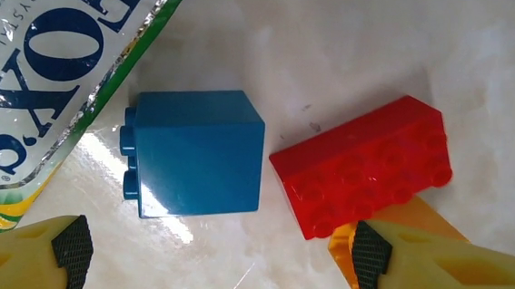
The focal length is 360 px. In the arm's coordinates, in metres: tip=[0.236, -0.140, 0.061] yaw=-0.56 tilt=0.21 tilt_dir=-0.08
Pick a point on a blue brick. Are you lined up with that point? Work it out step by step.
Blue brick: at (196, 153)
Where the gripper would land: (211, 194)
Offset right in the picture ≈ -0.004 m
Offset up in the picture ≈ 0.014 m
Picture right, in the arm's axes = (cos(yaw), sin(yaw)) = (cos(-0.56), sin(-0.56)) = (0.847, -0.531)
Picture up, in the arm's axes = (-sin(yaw), cos(yaw)) = (0.531, 0.847)
Move = offset right × picture right + offset up × picture up = -0.004 × (0.847, -0.531) + 0.014 × (0.531, 0.847) = (0.004, 0.014) m
Goal = tip + move = (0.236, -0.140) + (0.004, 0.014) = (0.240, -0.126) m
Length of the move = √(0.004² + 0.014²) = 0.015 m
Lined up (within 0.02 m)? 0.015 < 0.02, so yes
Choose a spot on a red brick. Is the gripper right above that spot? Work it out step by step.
Red brick: at (361, 167)
Where the gripper would land: (211, 194)
Offset right in the picture ≈ 0.058 m
Offset up in the picture ≈ -0.002 m
Picture right, in the arm's axes = (cos(yaw), sin(yaw)) = (cos(-0.56), sin(-0.56)) = (0.847, -0.531)
Picture up, in the arm's axes = (-sin(yaw), cos(yaw)) = (0.531, 0.847)
Move = offset right × picture right + offset up × picture up = 0.058 × (0.847, -0.531) + (-0.002) × (0.531, 0.847) = (0.048, -0.032) m
Goal = tip + move = (0.236, -0.140) + (0.048, -0.032) = (0.284, -0.172) m
Length of the move = √(0.048² + (-0.032)²) = 0.058 m
Lined up (within 0.02 m)? 0.058 ≥ 0.02, so no
